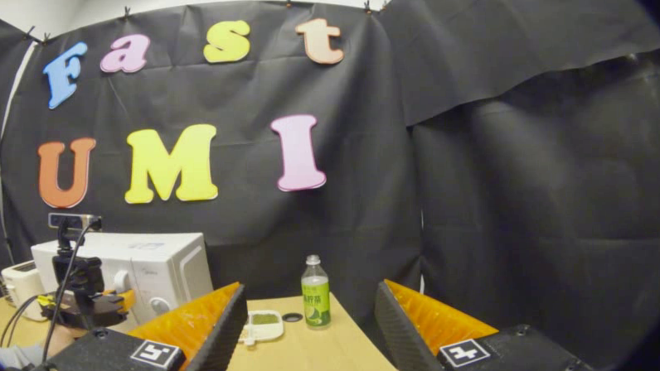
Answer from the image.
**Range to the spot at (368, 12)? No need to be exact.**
111 cm.

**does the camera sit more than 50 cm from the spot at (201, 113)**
Yes.

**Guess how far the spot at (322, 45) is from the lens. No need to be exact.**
102 cm.

